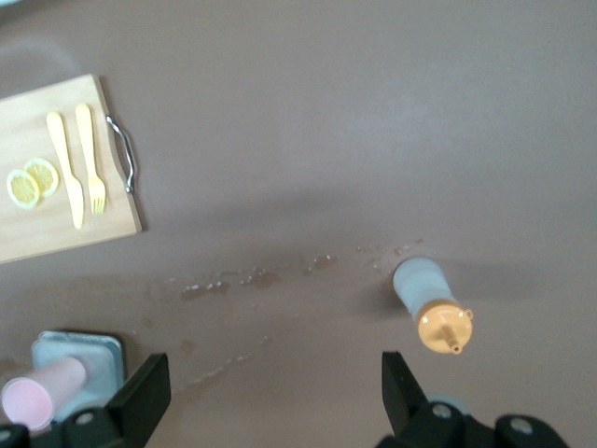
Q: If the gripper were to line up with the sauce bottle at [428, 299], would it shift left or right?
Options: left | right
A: right
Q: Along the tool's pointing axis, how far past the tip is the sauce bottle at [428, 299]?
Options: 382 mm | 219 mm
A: 219 mm
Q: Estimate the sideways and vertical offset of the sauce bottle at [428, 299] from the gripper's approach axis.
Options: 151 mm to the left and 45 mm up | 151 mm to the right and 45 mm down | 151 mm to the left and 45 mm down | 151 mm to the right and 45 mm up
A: 151 mm to the right and 45 mm down
